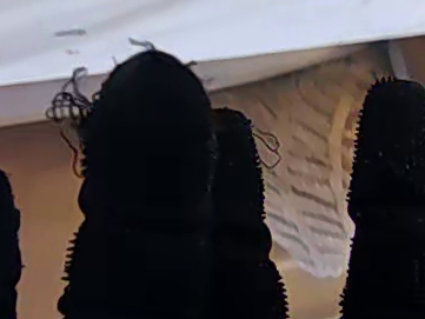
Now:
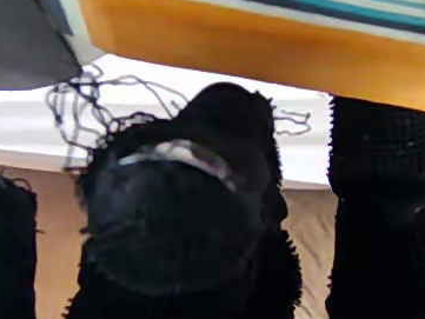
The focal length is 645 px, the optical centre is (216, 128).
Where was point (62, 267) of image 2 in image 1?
[41, 206]
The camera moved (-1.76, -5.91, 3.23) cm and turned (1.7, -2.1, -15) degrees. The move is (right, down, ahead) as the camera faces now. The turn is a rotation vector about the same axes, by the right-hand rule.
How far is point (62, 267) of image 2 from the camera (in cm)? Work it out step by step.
In image 1: (41, 206)
Lens distortion: small
Without the rotation = (41, 206) rotated by (-1.7, 2.1, 15) degrees = (49, 180)
Disparity in y = 180 − 267 = -87 px
Pixels from centre = 180 − 128 = 52 px
Depth = (focal length × move down − pixels from centre × move ahead) / disparity = (645 × (-5.91) − 52 × 3.23) / (-87) = (-3811.95 − 167.96) / (-87) = -3979.91 / (-87) = 45.7 cm
